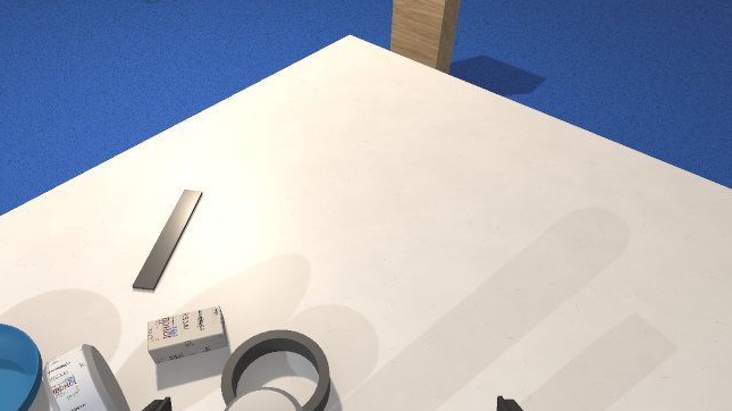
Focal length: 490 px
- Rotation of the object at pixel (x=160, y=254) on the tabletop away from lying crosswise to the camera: 84 degrees
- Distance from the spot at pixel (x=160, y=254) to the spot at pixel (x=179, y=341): 13.6 centimetres
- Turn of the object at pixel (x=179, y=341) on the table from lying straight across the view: 17 degrees
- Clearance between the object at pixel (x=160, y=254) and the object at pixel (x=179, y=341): 5.7 centimetres
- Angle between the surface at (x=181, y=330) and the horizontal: 0 degrees
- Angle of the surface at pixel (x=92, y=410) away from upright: 45 degrees
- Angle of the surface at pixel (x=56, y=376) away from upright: 85 degrees
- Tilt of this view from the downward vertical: 47 degrees
